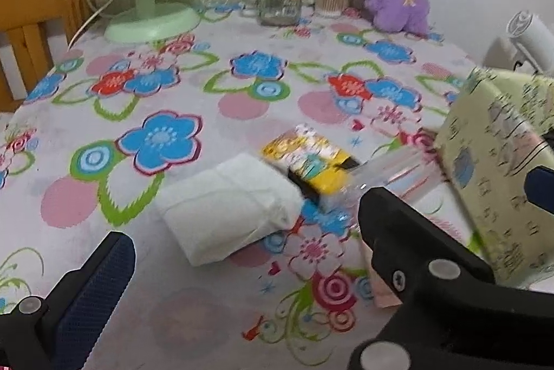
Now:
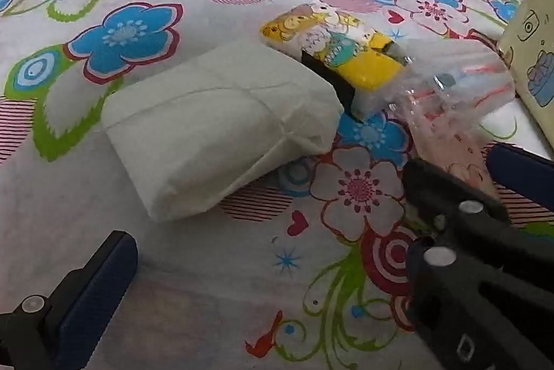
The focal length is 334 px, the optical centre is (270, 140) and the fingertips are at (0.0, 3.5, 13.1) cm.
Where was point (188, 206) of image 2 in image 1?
[212, 257]
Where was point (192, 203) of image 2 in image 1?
[214, 255]
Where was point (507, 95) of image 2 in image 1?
[431, 184]
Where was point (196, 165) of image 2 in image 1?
[217, 234]
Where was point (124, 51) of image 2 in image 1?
[162, 153]
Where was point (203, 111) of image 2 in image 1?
[221, 202]
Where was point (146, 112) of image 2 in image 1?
[185, 202]
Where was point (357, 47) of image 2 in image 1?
[324, 164]
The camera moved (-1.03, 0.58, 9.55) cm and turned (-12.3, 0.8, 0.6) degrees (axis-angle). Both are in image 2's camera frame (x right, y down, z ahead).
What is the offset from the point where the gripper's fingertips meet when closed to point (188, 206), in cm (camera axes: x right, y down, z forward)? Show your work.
Same point in image 1: (212, 257)
Lens distortion: too large to triangulate
Estimated depth ≈ 11.2 cm
Right of the camera = (x - centre x) · depth / focal length = (188 - 270) · 11.2 / 334 = -2.7 cm
Down from the camera = (y - centre y) · depth / focal length = (206 - 140) · 11.2 / 334 = 2.2 cm
Offset = (right, down, depth) - fingertips = (-2.7, 2.2, 11.2) - (0.0, 3.5, 13.1) = (-2.7, -1.3, -1.9) cm
If I closed now, would that point be between the fingertips? maybe
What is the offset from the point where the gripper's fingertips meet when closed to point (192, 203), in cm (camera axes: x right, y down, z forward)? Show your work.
Same point in image 1: (214, 255)
Lens distortion: too large to triangulate
Estimated depth ≈ 11.2 cm
Right of the camera = (x - centre x) · depth / focal length = (192 - 270) · 11.2 / 334 = -2.6 cm
Down from the camera = (y - centre y) · depth / focal length = (203 - 140) · 11.2 / 334 = 2.1 cm
Offset = (right, down, depth) - fingertips = (-2.6, 2.1, 11.2) - (0.0, 3.5, 13.1) = (-2.6, -1.4, -1.9) cm
If I closed now, would that point be between the fingertips? maybe
